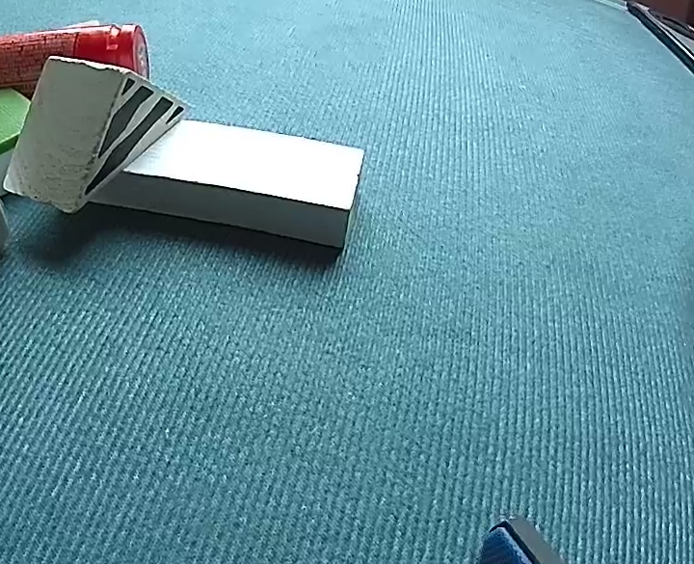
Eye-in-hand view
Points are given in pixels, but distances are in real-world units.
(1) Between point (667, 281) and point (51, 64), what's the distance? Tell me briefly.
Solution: Around 20.5 cm, point to point.
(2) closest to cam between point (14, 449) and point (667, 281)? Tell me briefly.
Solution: That would be point (14, 449).
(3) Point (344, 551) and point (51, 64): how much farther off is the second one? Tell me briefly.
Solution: It's 3.7 cm deeper.
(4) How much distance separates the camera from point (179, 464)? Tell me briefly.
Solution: Roughly 11.7 cm.
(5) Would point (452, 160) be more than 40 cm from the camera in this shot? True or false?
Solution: False.
